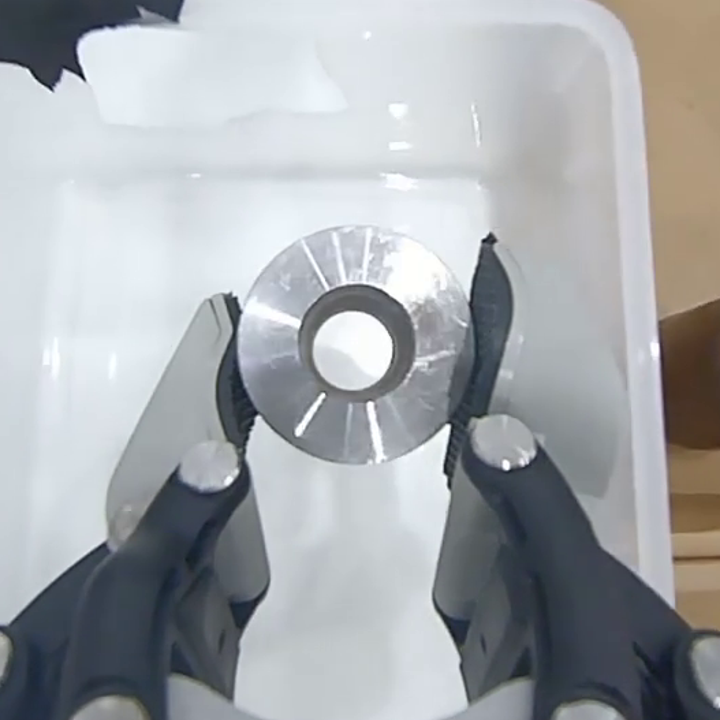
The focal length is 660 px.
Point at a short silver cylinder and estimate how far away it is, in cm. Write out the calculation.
Location: (331, 407)
Endpoints: (238, 344), (467, 344)
Span in the image = 467 - 238 = 229 px
Actual span ≈ 3.9 cm
Distance from the camera = focal length × actual span / span in the image = 660 × 3.9 / 229 = 11.2 cm
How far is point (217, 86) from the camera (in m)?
0.195
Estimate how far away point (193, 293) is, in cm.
24.7
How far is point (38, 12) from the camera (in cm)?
16.2
